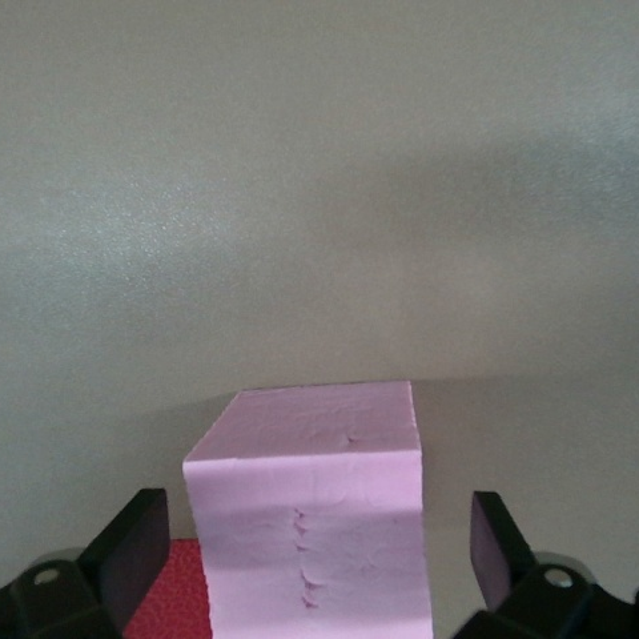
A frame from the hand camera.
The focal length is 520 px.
What's the planar correction from the current tool axis to the pale pink block seen at (304,475), in meters? 0.002 m left, then 0.025 m up
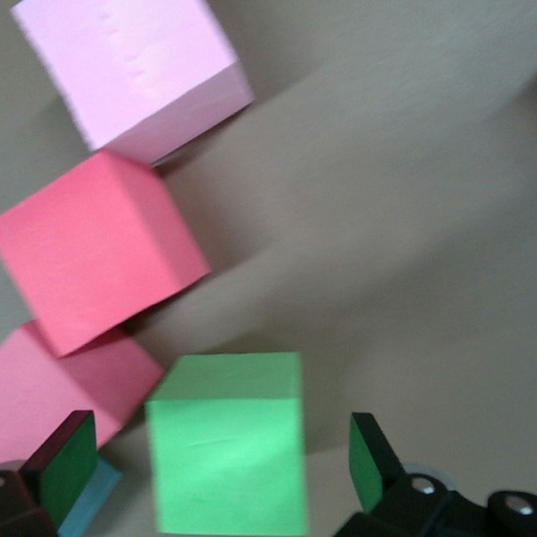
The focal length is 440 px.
What's the planar correction from the current tool axis to the green block seen at (225,414), in meters? 0.001 m right, then 0.005 m up
